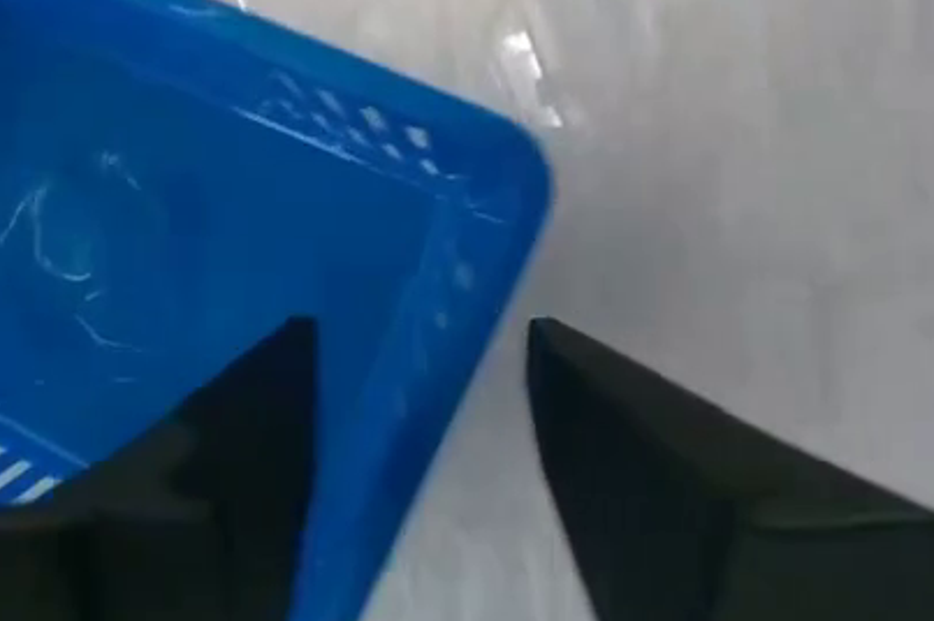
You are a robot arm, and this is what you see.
Prompt: Measure how far the blue basket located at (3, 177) sits above or below the gripper's centerline in the wrist view. Report lengths in cm.
Response: 0.5 up

Prompt: In the photo, does the blue basket appear to the left of the hand? (yes/no)
Response: yes

Prompt: How far must I push the gripper forward so the fingertips line up with the blue basket, in cm? Digits only.
Response: 7.1

